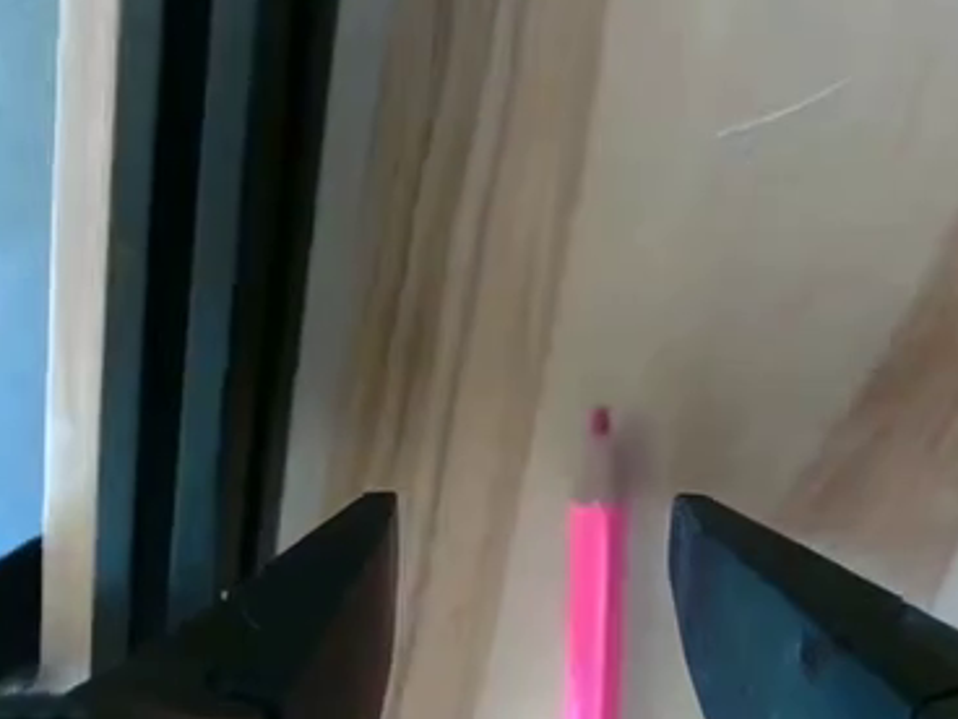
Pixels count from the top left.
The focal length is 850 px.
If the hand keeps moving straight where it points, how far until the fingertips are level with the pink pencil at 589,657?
0.7 centimeters
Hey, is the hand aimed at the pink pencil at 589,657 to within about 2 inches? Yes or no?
yes
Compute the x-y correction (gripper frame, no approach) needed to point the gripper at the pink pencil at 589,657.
0.7 centimeters to the right, 2.4 centimeters down
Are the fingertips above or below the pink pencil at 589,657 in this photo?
above
